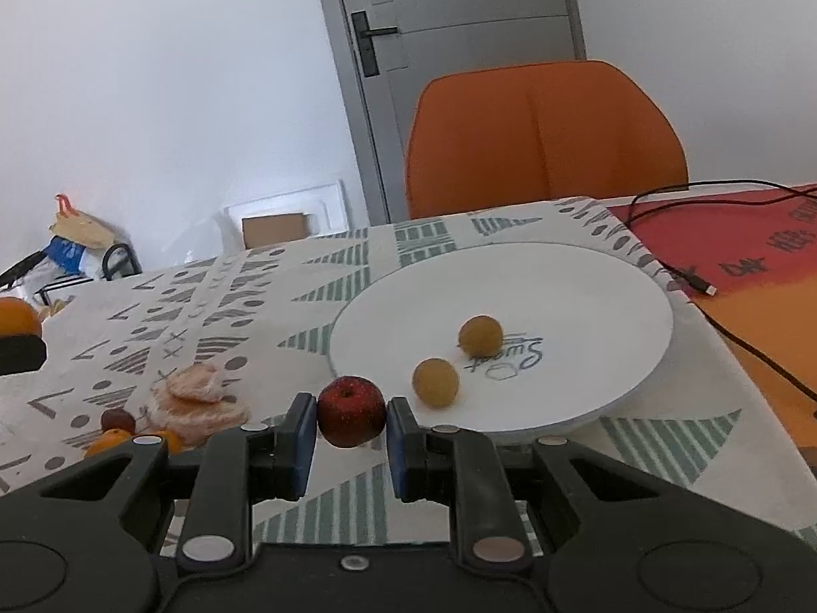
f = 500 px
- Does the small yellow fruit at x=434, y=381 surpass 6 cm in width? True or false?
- false
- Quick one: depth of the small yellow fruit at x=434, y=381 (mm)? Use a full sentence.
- Along the camera's viewing axis, the small yellow fruit at x=434, y=381 is 256 mm out.
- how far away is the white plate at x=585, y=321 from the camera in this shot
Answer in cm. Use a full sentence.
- The camera sees the white plate at x=585, y=321 at a depth of 29.1 cm.
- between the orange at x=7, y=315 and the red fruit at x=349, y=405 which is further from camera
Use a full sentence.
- Looking at the orange at x=7, y=315 and the red fruit at x=349, y=405, the one further back is the orange.
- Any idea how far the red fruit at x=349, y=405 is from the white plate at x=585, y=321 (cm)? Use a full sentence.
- Measured point to point, the red fruit at x=349, y=405 and the white plate at x=585, y=321 are 21.9 cm apart.
